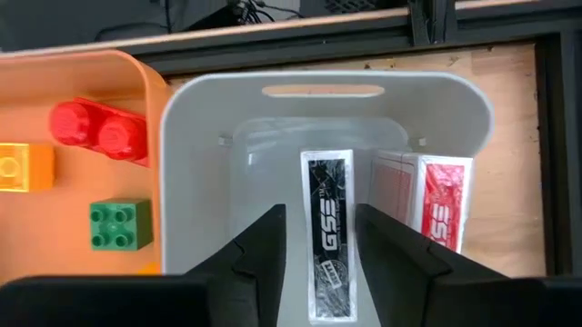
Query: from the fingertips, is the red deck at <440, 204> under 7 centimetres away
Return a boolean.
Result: True
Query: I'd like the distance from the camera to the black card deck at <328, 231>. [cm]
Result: About 10.4 centimetres
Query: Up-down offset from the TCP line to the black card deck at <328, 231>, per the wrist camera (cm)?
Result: Down 0.3 centimetres
